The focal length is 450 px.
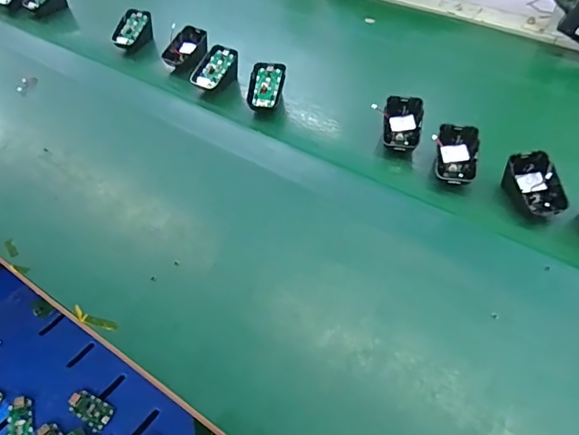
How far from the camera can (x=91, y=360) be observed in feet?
2.040

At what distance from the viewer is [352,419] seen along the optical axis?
35.0 centimetres

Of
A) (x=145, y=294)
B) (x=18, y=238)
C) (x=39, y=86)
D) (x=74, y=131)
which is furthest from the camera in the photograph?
(x=39, y=86)

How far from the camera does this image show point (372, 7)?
81.8 centimetres

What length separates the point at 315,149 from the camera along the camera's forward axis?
55.4cm

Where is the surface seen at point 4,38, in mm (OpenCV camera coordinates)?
(-569, -357, 896)

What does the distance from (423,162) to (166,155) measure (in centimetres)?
31.3

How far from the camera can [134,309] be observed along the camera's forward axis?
1.367ft

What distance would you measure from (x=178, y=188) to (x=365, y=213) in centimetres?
21.0

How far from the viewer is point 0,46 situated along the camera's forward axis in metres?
0.897

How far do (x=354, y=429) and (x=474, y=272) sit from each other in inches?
7.26

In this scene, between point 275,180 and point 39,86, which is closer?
point 275,180

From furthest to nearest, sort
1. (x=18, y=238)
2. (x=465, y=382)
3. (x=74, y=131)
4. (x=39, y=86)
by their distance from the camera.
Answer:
(x=39, y=86)
(x=74, y=131)
(x=18, y=238)
(x=465, y=382)

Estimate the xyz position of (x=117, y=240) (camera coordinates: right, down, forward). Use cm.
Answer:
(-17.8, 2.4, 46.0)

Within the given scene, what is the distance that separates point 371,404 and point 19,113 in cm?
57.7

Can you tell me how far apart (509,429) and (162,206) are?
0.382 metres

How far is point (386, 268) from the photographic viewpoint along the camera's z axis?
17.07 inches

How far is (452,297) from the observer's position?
16.25 inches

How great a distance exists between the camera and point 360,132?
574 mm

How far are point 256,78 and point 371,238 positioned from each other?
0.278 m

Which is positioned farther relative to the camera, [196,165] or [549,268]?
[196,165]

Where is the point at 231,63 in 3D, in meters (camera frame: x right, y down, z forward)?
(-0.080, -0.211, 0.629)

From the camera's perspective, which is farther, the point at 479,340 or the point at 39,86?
the point at 39,86
